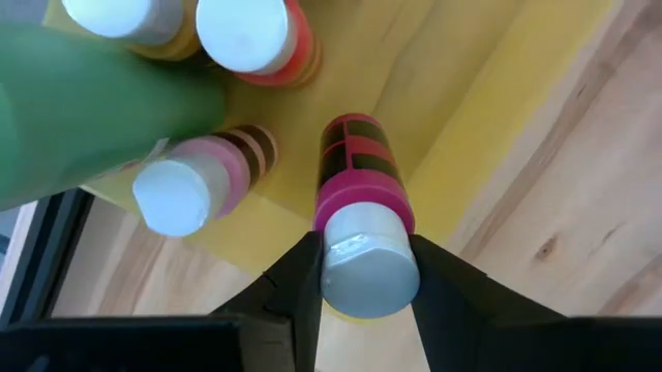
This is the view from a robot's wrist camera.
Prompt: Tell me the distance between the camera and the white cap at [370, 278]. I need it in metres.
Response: 0.087

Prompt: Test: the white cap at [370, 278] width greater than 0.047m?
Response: no

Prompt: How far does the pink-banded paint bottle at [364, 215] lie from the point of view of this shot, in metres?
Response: 0.095

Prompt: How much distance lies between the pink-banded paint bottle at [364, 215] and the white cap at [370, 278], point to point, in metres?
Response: 0.018

